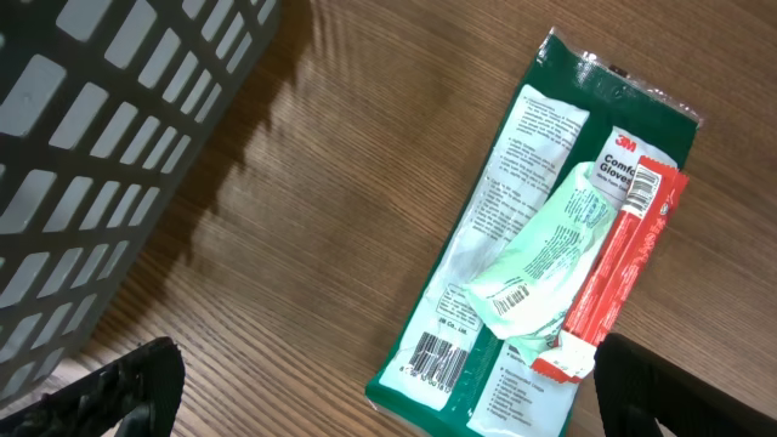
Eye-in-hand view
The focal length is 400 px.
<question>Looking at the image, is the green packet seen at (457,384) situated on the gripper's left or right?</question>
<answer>The green packet seen at (457,384)? right.</answer>
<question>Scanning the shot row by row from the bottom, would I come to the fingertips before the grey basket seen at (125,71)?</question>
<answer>Yes.</answer>
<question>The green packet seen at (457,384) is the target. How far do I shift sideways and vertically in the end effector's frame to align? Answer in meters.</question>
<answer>Move 0.046 m right and 0.148 m down.</answer>
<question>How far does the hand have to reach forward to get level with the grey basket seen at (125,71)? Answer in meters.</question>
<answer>Still 0.108 m.</answer>
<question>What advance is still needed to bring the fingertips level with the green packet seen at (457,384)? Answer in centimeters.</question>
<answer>About 12.2 cm along the axis.</answer>
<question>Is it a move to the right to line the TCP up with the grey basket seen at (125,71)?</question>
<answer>no</answer>
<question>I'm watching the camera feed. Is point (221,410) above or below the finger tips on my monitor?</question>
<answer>In the camera image, point (221,410) is below the finger tips.</answer>
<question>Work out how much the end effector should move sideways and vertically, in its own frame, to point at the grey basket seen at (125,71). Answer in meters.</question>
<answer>You'd move 0.114 m left and 0.056 m up.</answer>
